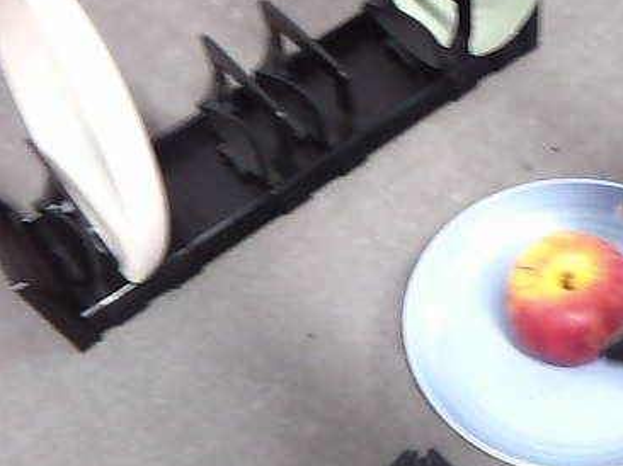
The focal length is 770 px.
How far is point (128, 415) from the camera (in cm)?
48.4
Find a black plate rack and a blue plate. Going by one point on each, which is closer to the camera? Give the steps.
Black plate rack: pixel (280, 130), depth ≈ 50.4 cm
Blue plate: pixel (605, 419), depth ≈ 44.0 cm
Depths: 44.0 < 50.4
Answer: blue plate
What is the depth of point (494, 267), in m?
0.50
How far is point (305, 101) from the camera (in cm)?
56.1
